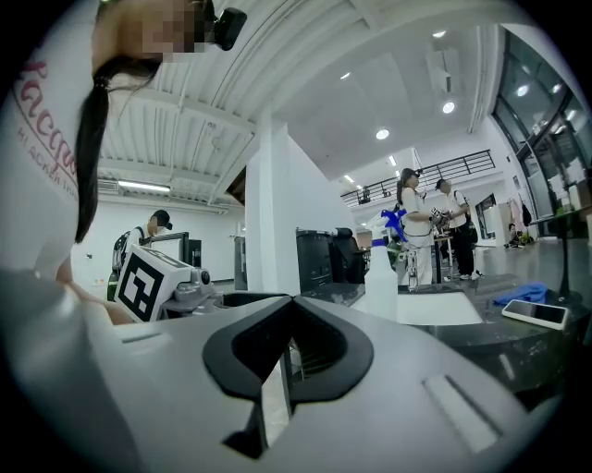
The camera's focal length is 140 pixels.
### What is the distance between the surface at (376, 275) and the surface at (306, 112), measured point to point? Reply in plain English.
About 527 cm, straight-line.

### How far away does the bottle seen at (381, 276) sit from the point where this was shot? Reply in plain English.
Approximately 28 cm.

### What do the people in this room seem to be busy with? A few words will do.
Trying out or demonstrating hand-held gripper devices

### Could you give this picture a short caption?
Fisheye view of people in a bright, white workspace

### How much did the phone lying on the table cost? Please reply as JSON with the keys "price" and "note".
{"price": null, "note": "The photo can't show what the phone cost."}

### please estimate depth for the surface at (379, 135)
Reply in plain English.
Around 403 cm.

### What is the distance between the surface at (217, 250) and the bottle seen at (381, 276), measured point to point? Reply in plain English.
I get 439 cm.

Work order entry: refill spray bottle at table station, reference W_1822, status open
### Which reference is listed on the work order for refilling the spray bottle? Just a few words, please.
W_1822

